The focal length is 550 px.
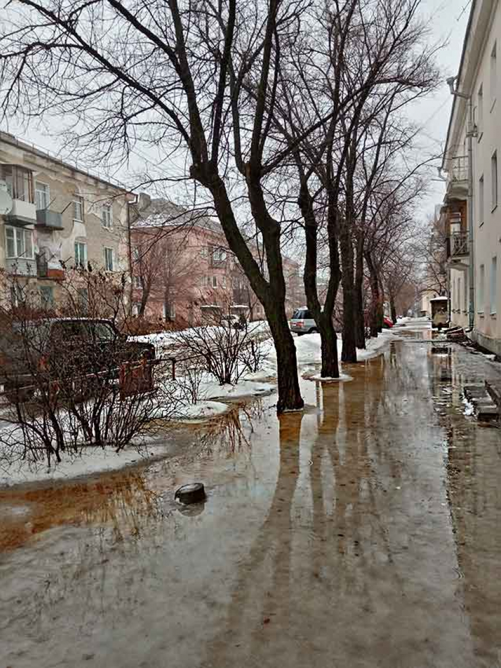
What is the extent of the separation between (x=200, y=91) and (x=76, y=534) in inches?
264

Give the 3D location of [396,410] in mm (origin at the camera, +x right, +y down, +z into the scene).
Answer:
(2225, 1160, 8422)

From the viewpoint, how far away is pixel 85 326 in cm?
596

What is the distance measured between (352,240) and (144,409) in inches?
433

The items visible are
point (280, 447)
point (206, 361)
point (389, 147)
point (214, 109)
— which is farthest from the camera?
point (389, 147)

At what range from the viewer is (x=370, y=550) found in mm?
3488

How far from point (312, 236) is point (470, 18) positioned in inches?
424

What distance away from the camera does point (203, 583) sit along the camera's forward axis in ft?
10.2

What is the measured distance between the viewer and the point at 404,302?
75125 mm

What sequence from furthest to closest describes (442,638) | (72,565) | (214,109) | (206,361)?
(206,361)
(214,109)
(72,565)
(442,638)

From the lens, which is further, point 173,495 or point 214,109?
point 214,109

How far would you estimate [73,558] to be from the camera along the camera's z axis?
351cm

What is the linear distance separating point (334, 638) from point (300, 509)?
1741 mm

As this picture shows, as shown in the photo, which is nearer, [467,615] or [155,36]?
[467,615]

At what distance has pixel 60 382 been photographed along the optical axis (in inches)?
220

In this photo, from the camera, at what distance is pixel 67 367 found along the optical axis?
5.67 m

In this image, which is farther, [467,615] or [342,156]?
[342,156]

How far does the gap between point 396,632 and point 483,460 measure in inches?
131

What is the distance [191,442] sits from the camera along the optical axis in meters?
6.77

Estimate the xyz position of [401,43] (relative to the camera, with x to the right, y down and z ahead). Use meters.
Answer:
(2.48, -4.78, 9.09)

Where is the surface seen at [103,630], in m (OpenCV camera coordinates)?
(-0.71, 1.43, 2.67)

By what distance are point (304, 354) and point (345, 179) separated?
672 cm

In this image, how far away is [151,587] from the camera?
10.1 feet
